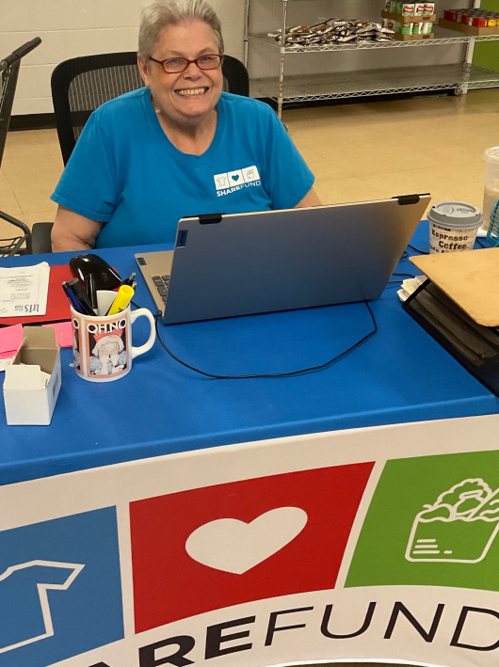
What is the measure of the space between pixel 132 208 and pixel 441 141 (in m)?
3.67

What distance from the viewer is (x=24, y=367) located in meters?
1.08

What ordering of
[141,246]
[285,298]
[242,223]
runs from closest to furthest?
[242,223], [285,298], [141,246]

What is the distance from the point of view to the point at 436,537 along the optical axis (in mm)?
1361

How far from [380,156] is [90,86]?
286 centimetres

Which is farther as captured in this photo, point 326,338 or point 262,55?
point 262,55

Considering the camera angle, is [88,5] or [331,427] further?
[88,5]

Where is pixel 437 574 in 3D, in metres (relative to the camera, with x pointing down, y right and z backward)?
(0.44, 0.34, -1.41)

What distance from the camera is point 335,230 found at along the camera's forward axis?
121cm

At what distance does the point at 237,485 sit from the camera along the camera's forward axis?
3.86 feet

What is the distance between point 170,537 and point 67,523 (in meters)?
0.17

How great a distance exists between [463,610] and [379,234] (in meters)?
0.74

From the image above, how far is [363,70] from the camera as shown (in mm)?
5802

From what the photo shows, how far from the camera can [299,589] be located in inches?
53.8

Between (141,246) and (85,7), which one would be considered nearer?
(141,246)

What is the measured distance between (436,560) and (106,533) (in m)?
0.62

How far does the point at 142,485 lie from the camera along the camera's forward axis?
111 cm

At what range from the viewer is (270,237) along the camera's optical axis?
1.18 meters

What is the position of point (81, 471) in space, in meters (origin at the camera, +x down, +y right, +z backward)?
(0.20, -0.24, -1.06)

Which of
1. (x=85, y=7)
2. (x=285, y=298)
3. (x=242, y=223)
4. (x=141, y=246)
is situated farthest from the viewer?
(x=85, y=7)

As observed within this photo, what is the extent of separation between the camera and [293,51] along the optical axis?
16.0 feet

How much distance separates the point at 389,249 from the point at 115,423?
57 cm

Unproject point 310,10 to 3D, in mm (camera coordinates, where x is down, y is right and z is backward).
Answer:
(-2383, 450, -5344)
